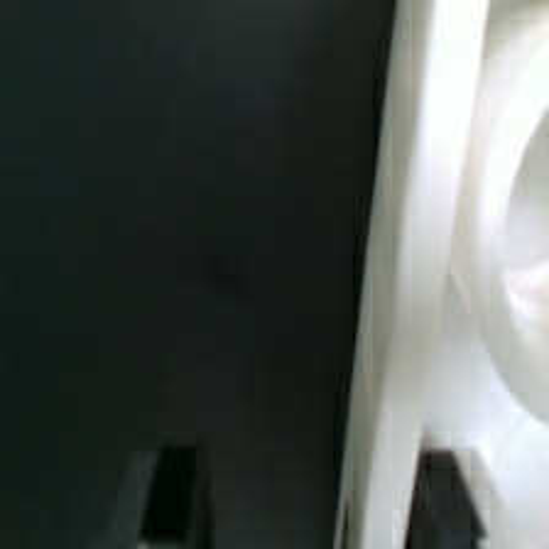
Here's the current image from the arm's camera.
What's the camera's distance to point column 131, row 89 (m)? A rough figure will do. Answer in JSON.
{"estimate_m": 0.09}
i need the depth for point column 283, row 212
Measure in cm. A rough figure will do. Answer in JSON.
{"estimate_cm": 9}
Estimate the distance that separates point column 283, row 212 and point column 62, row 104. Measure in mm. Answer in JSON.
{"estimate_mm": 55}
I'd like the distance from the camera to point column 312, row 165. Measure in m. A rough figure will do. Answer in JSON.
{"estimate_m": 0.08}
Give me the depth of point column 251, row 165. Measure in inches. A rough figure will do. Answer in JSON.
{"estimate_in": 3}
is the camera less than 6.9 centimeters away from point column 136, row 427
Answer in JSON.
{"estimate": false}
